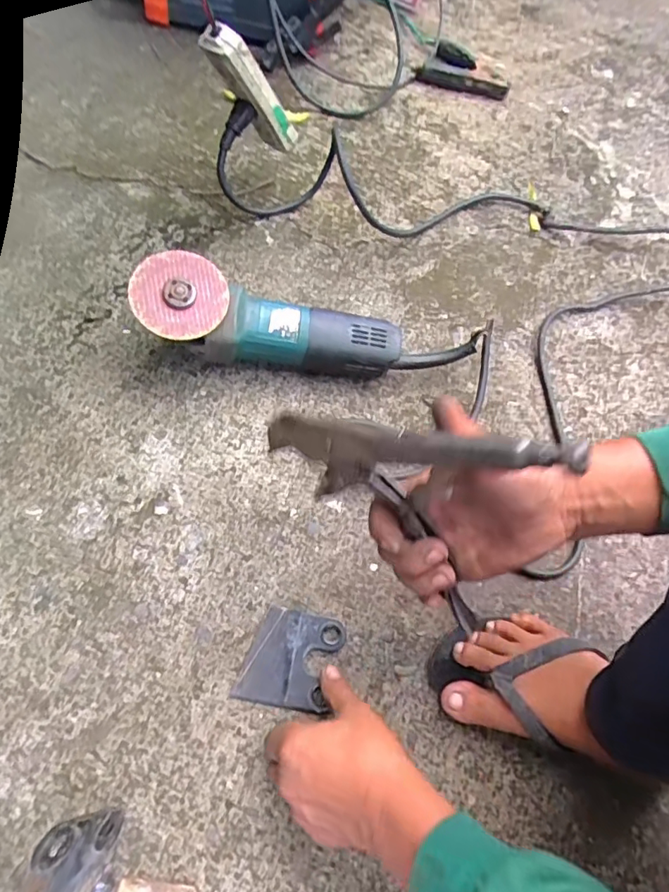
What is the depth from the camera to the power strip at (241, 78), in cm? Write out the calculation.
Edge pixels: (209, 25), (291, 147)
Physical size across the view ≈ 15.4 cm
Size in pixels = √((291 - 209)² + (147 - 25)²) = 147 px
Focal length ≈ 550 px
Depth = focal length × physical size / size in pixels = 550 × 15.4 / 147 = 57.6 cm
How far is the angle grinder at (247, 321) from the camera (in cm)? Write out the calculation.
Edge pixels: (129, 277), (388, 370)
Physical size across the view ≈ 27.8 cm
Size in pixels = √((388 - 129)² + (370 - 277)²) = 275 px
Depth = focal length × physical size / size in pixels = 550 × 27.8 / 275 = 55.6 cm
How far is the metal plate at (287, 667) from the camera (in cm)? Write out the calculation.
Edge pixels: (302, 611), (278, 708)
Physical size across the view ≈ 9.1 cm
Size in pixels = √((302 - 278)² + (708 - 611)²) = 100 px
Depth = focal length × physical size / size in pixels = 550 × 9.1 / 100 = 50.0 cm
